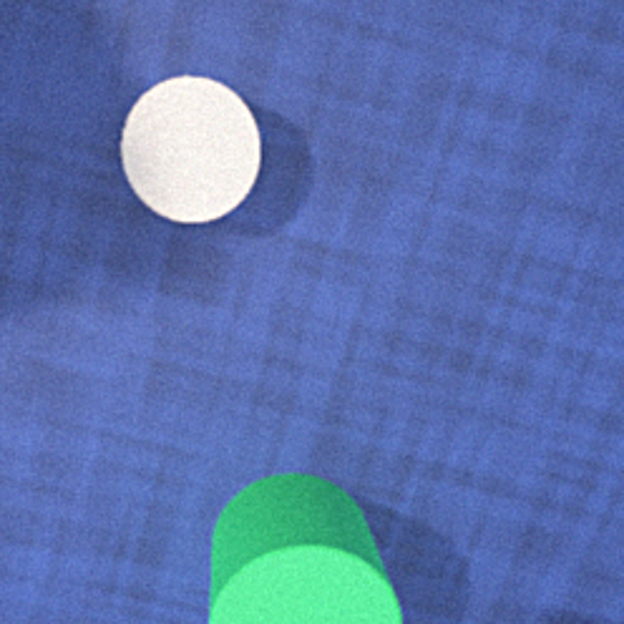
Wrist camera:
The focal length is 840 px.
depth of the cylinder near (300,597) ... 15.8 cm
Distance (point (227,391), the cylinder near (300,597)) ... 5.3 cm
point (574,308) observed depth ... 19.6 cm
the cap near (189,149) ↔ point (215,265) distance ... 3.2 cm
the cap near (189,149) distance to camera ... 16.1 cm
depth to point (215,265) ... 18.6 cm
sensor-to-point (117,39) distance ... 17.6 cm
